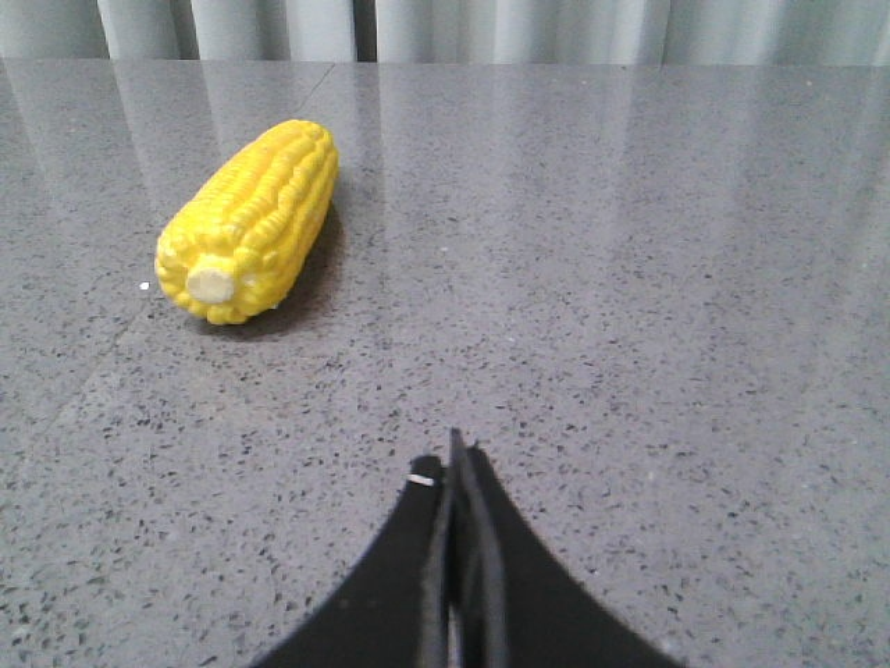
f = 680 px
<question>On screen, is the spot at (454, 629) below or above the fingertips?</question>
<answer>below</answer>
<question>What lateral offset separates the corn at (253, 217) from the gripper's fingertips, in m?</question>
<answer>left: 0.07 m</answer>
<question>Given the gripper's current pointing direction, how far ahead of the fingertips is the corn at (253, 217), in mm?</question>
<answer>146 mm</answer>
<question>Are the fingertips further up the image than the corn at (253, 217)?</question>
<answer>no</answer>
